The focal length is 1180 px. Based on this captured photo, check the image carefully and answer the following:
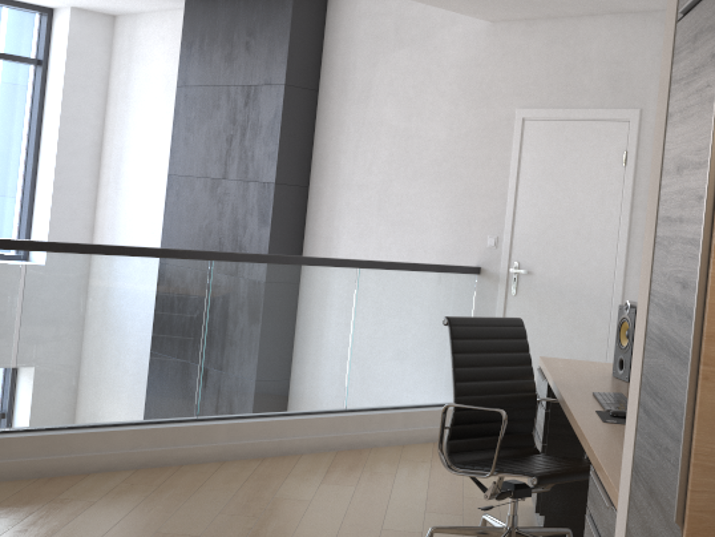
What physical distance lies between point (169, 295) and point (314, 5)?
3472 mm

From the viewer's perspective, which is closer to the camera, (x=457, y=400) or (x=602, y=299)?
(x=457, y=400)

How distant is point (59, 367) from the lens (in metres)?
5.84

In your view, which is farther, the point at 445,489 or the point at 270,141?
the point at 270,141

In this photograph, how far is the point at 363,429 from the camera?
23.0ft

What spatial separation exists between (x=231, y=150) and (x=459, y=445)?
16.3 feet

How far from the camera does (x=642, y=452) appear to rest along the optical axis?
2.61 m

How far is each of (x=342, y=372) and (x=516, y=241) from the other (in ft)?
4.57

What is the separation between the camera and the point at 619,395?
4593 mm

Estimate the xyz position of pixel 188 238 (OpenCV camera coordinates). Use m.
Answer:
(-1.35, -0.25, 9.67)

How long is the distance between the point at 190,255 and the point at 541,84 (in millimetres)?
2507

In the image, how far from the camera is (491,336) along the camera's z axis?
16.1 ft

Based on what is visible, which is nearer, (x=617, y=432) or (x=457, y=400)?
(x=617, y=432)

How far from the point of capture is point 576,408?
425 cm

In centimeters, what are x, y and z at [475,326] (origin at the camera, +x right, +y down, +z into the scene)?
(49, 24, 488)

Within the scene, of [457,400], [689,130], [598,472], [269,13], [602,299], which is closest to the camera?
[689,130]

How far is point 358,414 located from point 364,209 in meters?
1.98

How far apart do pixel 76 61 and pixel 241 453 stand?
19.5 ft

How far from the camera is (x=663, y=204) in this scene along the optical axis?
2.62 meters

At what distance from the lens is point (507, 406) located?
491cm

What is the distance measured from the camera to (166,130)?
1061 centimetres

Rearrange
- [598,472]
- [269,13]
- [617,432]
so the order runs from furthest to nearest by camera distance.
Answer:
[269,13] → [617,432] → [598,472]

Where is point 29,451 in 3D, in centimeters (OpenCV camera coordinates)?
(-151, 84, 569)
